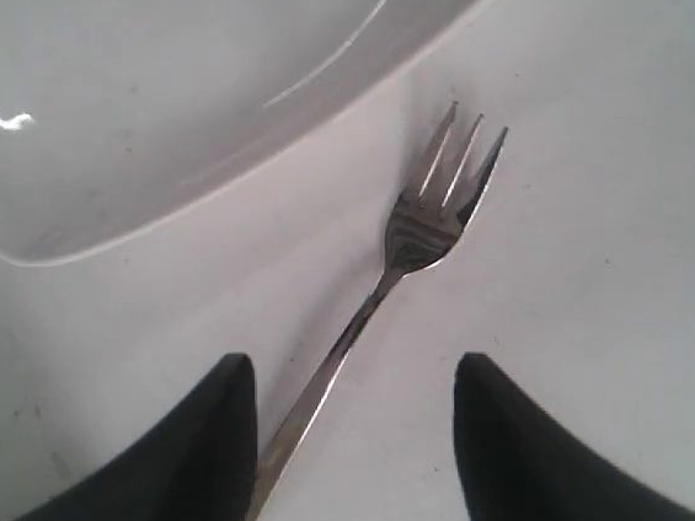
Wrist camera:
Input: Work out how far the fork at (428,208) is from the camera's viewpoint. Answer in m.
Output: 0.184 meters
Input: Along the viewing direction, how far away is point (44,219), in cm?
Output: 23.8 centimeters
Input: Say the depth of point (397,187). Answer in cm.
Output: 18.8 centimeters
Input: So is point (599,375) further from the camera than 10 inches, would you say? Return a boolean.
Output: False
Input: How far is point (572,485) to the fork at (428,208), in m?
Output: 0.116 meters
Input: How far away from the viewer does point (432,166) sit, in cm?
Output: 18.3 centimeters
